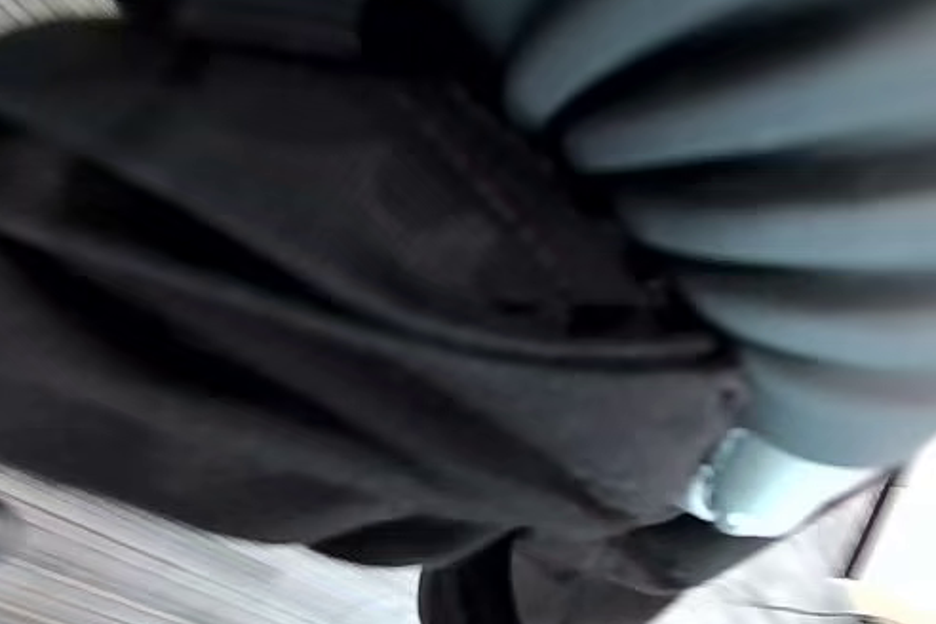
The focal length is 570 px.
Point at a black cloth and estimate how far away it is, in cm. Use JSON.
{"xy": [248, 282], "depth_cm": 6.5}
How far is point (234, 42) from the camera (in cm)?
6.0
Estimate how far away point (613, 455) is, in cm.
8.1
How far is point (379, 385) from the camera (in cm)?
7.1
